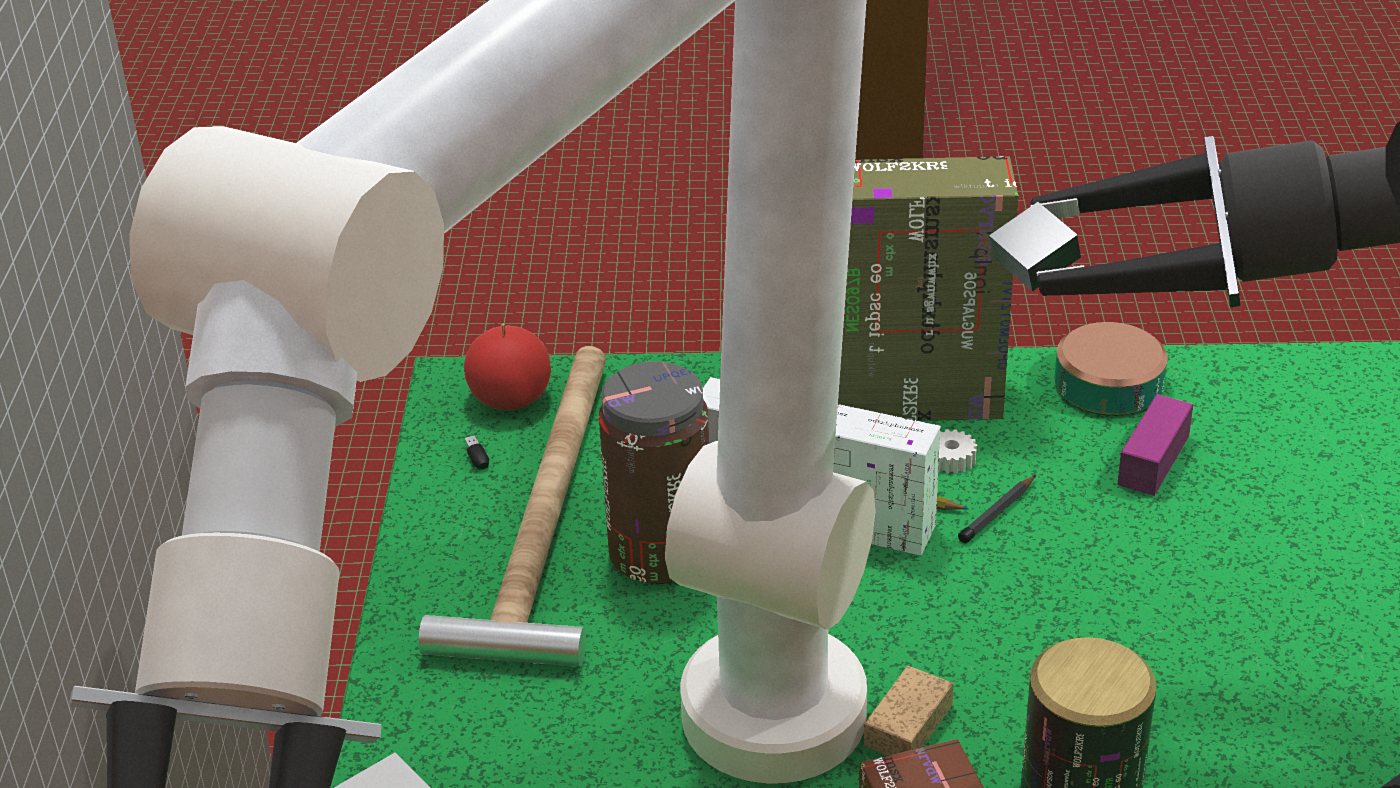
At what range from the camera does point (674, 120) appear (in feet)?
11.545

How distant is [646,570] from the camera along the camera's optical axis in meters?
1.487

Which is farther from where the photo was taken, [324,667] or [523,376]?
[523,376]

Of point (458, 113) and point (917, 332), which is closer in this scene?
point (458, 113)

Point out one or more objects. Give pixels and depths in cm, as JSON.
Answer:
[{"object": "can", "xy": [1110, 368], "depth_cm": 163.1}, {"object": "block", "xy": [1155, 444], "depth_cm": 155.9}]

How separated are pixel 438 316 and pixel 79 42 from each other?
5.227 feet

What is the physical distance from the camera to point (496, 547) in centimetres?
153.8

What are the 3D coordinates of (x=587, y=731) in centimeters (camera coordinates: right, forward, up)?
(-7.4, 138.7, -22.1)

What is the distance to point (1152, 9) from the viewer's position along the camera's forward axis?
12.430 feet

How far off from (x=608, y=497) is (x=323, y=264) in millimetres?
631

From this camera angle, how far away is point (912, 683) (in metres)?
1.383

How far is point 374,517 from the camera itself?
271.5cm

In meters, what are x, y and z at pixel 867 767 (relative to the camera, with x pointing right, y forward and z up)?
(0.104, 1.314, -0.231)

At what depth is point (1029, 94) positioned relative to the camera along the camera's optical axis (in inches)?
139.87

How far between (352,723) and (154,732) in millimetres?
80

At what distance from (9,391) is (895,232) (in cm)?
62.3

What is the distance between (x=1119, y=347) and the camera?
165.3 cm
